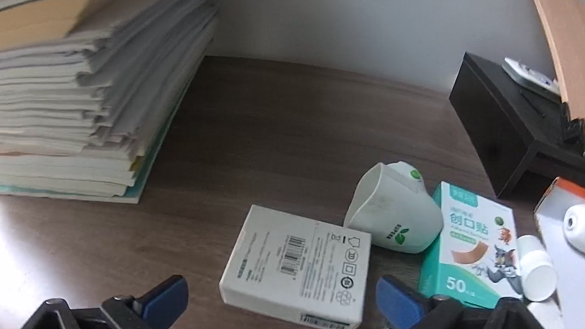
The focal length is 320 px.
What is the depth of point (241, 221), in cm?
21.5
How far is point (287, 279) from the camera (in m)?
0.16
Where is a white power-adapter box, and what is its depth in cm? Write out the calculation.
Position in the image: (292, 268)
Edges: (231, 253), (365, 286)
Size in the image = sqrt((365 - 231)**2 + (286 - 253)**2) = 138 px
Physical size ~ 7.4 cm
Distance from the camera = focal length * physical size / size in the image = 320 * 7.4 / 138 = 17.2 cm
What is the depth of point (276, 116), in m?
0.30
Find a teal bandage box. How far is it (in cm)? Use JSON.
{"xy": [470, 264], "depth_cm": 16.8}
